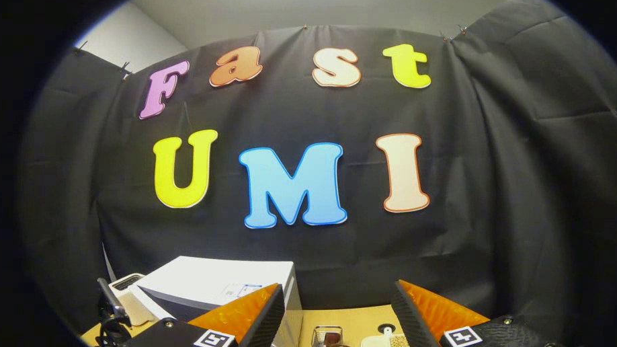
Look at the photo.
Going by depth from the camera, is the microwave located at 222,281 the nearer one relative to the point at 433,333? no
Depth to the point at 406,82, please. about 72.2 centimeters
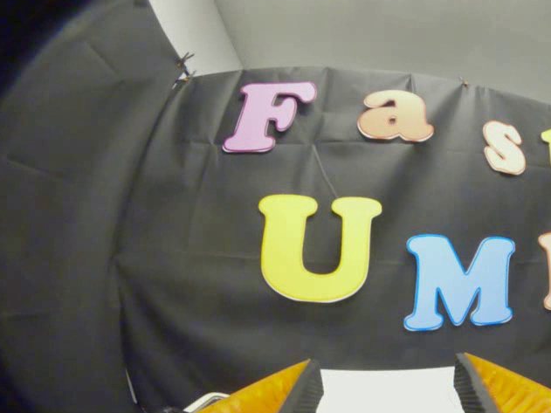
Going by depth from the camera, is the point at 238,89 the nearer one relative to the point at 244,334? no
Depth to the point at 268,371, please. about 68.0 centimeters
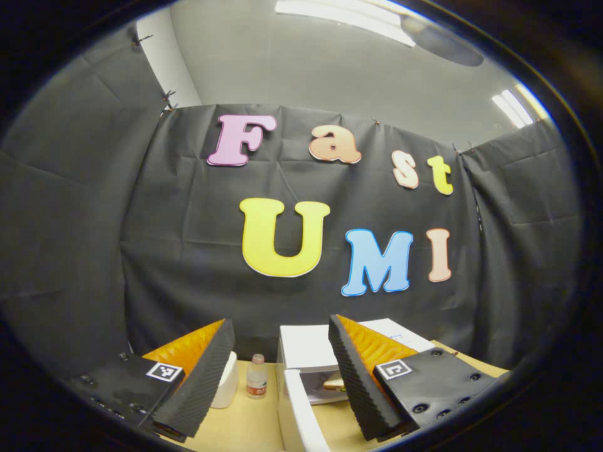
Going by depth from the camera, is the small bottle located at 257,376 the nearer one relative to the point at 277,281? yes
Depth to the microwave located at 309,345, please. about 47.2 centimeters
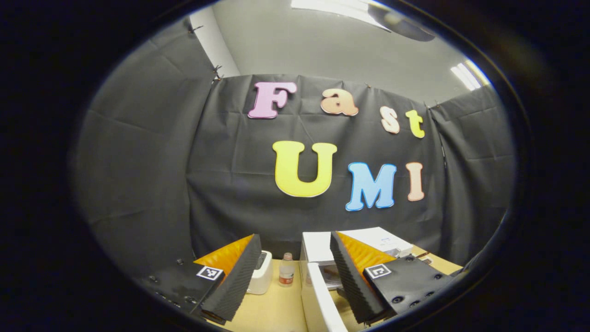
Going by depth from the camera, is the small bottle located at 286,275 the nearer one relative to the point at 221,239? yes
Depth to the point at 300,62, please. about 179.5 centimeters
